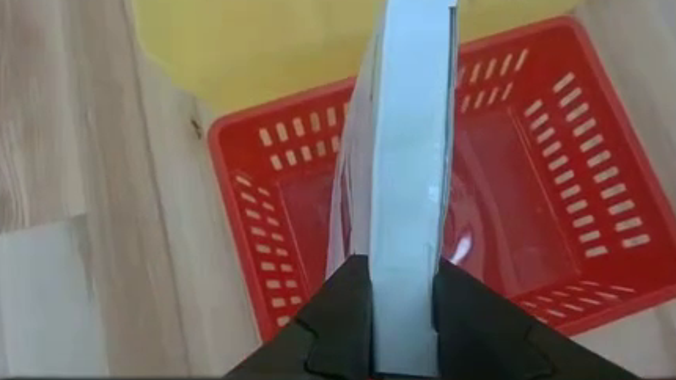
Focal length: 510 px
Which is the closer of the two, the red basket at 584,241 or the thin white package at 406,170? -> thin white package
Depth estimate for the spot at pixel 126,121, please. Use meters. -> 0.256
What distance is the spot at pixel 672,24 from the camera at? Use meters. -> 0.262
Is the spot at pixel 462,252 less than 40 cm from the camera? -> Yes
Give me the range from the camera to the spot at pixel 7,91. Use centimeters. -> 26.1
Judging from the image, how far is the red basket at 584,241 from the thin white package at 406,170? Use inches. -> 6.2
